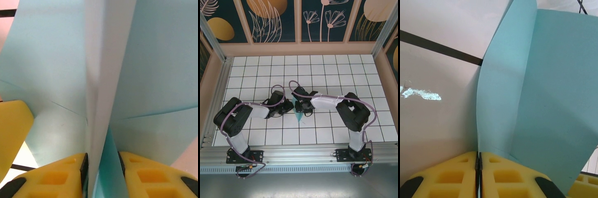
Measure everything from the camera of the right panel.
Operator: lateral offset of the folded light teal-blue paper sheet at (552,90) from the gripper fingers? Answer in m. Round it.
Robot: 0.05 metres right
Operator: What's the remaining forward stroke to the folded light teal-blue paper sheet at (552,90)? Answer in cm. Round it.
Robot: 3 centimetres
